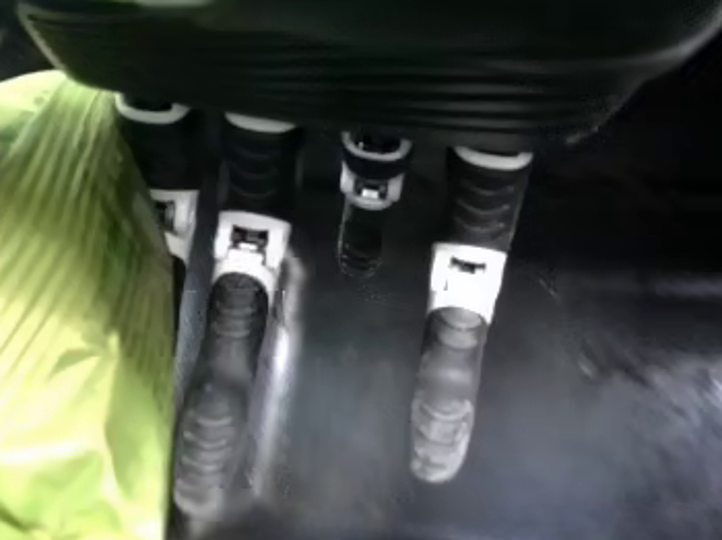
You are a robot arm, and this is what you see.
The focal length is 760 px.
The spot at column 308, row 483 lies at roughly 0.359m from the camera.
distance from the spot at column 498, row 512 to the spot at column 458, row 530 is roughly 0.020m
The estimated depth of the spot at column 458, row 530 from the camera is 0.330m.
